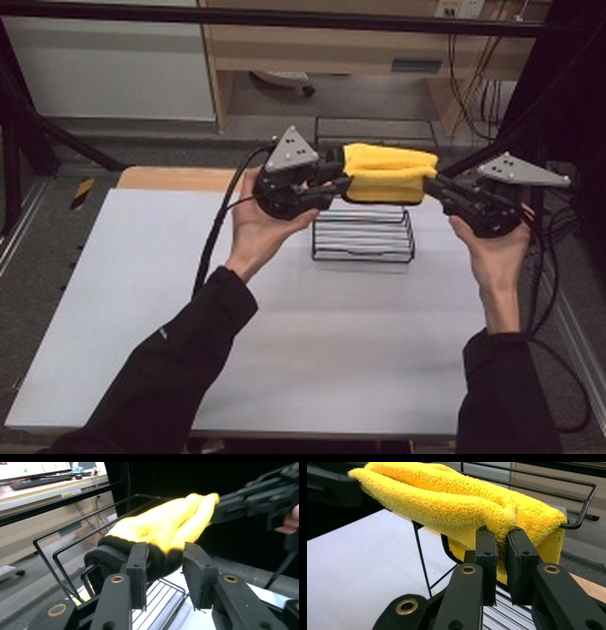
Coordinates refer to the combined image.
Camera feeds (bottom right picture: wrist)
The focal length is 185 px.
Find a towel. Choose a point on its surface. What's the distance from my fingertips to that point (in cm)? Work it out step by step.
Where the fingertips would meet: pixel (496, 538), depth: about 11.2 cm
Towel: pixel (442, 498), depth: about 11.3 cm
Ahead = object depth - fingertip depth = 11.3 - 11.2 = 0.1 cm
Right of the fingertips: about -3.3 cm
Down from the fingertips: about -2.4 cm
Total distance = sqrt(ahead^2 + right^2 + down^2) = sqrt(0.1^2 + (-3.3)^2 + (-2.4)^2) = 4.1 cm
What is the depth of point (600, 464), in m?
1.09
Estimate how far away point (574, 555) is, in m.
1.41
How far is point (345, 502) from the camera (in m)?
0.14
